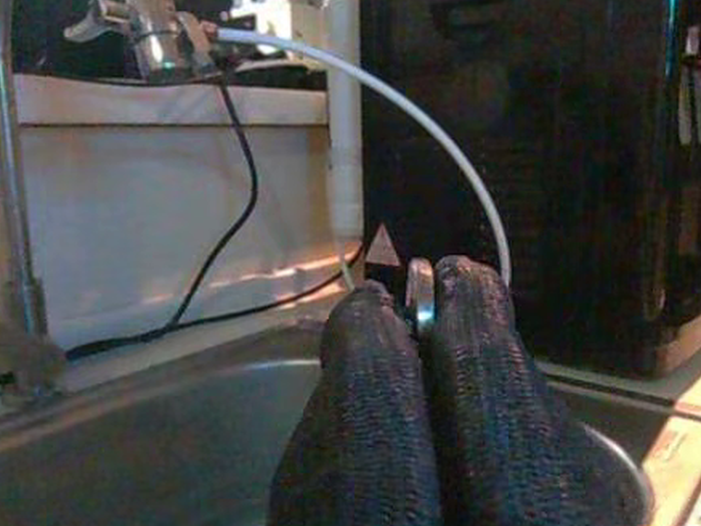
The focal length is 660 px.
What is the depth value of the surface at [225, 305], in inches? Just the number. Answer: 26.7
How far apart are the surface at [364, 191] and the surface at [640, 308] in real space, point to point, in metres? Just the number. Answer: 0.275
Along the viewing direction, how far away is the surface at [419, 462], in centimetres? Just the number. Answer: 6.2
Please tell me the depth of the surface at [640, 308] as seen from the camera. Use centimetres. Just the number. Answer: 50.2
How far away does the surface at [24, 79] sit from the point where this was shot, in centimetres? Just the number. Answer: 46.6
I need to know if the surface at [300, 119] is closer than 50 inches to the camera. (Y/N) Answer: Y
